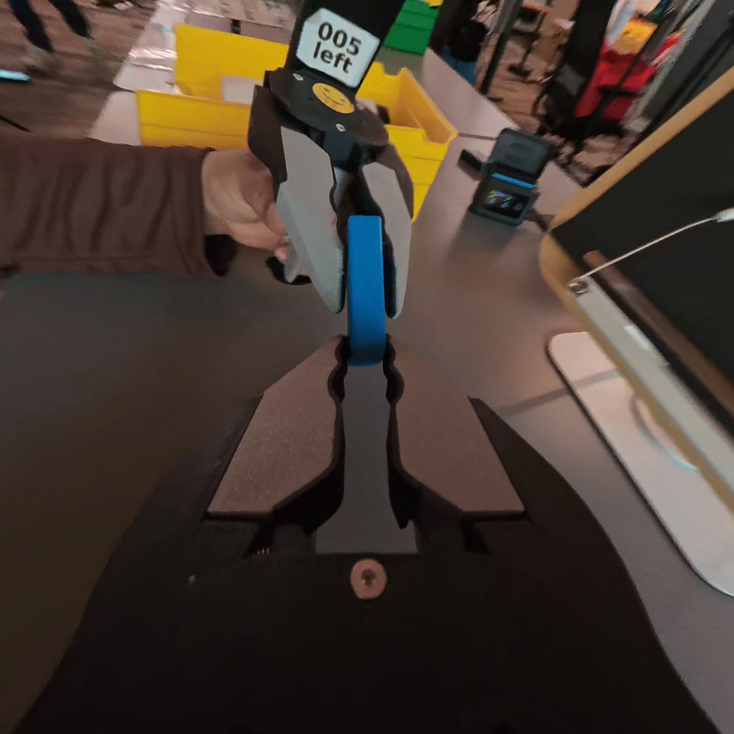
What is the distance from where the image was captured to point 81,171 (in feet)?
0.717

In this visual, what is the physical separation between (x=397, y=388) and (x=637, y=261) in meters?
0.212

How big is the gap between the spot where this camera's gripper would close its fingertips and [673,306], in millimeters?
192

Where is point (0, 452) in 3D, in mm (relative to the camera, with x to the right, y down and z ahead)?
(-210, 49, 176)

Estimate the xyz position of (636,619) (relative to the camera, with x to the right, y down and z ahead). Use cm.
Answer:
(4.3, 4.0, 4.9)

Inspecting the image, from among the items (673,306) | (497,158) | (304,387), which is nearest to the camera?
(304,387)

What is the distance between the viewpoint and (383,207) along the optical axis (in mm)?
163

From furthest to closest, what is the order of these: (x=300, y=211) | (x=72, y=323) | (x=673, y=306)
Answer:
(x=72, y=323)
(x=673, y=306)
(x=300, y=211)

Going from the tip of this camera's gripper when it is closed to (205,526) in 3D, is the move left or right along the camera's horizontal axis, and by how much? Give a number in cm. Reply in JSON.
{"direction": "left", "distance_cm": 3.1}

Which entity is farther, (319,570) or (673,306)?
(673,306)

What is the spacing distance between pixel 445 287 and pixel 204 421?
263 mm

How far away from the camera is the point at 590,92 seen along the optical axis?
1840mm

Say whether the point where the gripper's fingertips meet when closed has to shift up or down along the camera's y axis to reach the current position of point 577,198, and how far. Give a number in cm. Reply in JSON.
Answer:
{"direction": "up", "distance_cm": 11.8}

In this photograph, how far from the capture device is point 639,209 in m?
0.211

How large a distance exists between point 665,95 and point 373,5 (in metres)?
0.743

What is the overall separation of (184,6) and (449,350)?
1.139 m

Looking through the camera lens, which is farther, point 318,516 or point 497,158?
point 497,158

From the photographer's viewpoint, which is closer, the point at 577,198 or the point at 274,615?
the point at 274,615

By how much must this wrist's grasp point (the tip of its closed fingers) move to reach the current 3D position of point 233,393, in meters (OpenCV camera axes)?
(-0.096, 0.033, 0.070)

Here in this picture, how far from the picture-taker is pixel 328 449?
78 millimetres

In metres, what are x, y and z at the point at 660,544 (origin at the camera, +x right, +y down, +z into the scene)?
(0.208, 0.126, 0.218)

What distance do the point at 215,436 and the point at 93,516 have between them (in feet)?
0.503

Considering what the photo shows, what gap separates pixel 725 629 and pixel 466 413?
0.271 metres

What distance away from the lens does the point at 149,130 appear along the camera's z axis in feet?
0.853

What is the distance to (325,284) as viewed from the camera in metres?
0.134

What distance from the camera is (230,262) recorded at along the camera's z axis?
0.296m

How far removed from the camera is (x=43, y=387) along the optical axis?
20.0 cm
